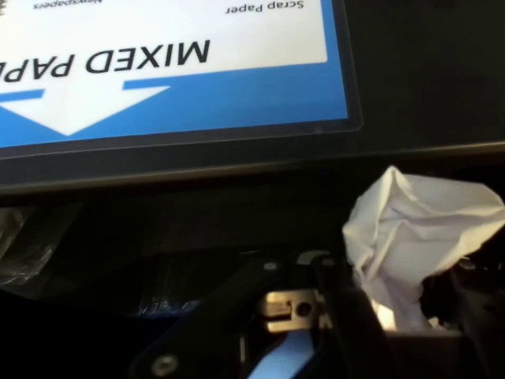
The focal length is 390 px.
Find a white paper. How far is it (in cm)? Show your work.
Location: (424, 220)
Edge pixels: (357, 200), (449, 267)
Size in the image = sqrt((449 - 357)**2 + (267 - 200)**2) = 114 px
Actual size ~ 3.7 cm
Depth = focal length * actual size / size in the image = 390 * 3.7 / 114 = 12.7 cm
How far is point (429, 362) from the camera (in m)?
0.087
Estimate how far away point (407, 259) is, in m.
0.128
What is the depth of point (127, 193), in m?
0.193
